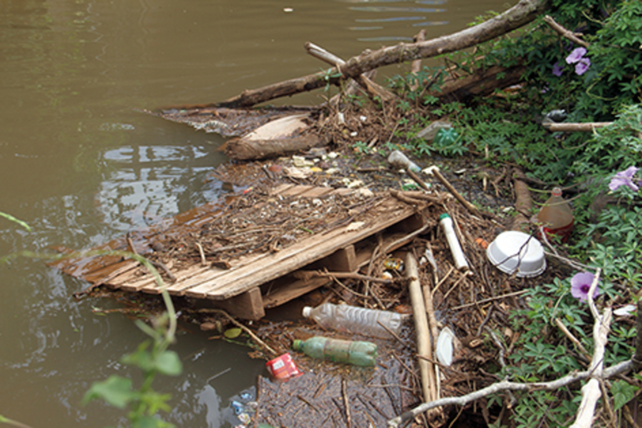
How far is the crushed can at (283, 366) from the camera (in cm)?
274.2
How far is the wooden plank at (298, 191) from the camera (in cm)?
434.4
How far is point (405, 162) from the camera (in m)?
4.844
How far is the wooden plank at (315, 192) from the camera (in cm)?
421.5
